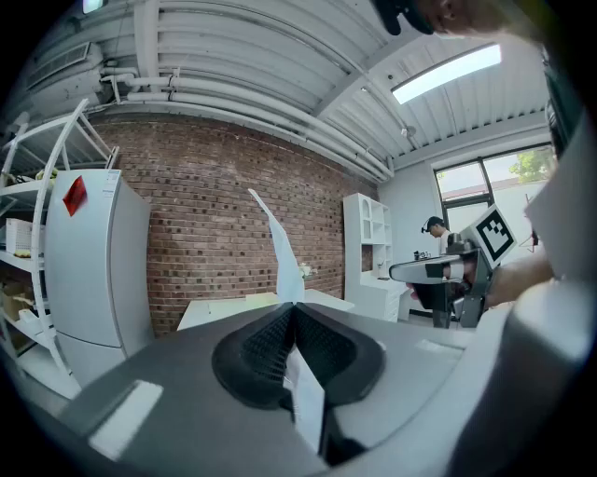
<question>Is the spot at 244,241 nearer to the point the photo was taken from than the spot at 329,124?
[A] Yes
[B] No</question>
<answer>A</answer>
<question>What is the Euclidean distance between the spot at 224,250 and the spot at 329,124?
[A] 210.4 centimeters
[B] 749.3 centimeters
[C] 397.1 centimeters</question>
<answer>A</answer>
<question>Estimate the camera's range to the spot at 231,295.
[A] 198.8 centimeters
[B] 113.2 centimeters</question>
<answer>B</answer>
<question>For this image, determine the depth of the spot at 224,250.
[A] 225.7 centimeters
[B] 114.1 centimeters
[C] 160.5 centimeters</question>
<answer>B</answer>
<question>what is distance of the spot at 183,136 to the camera
[A] 56.3 centimeters
[B] 96.4 centimeters
[C] 32.9 centimeters
[D] 165.1 centimeters</question>
<answer>B</answer>
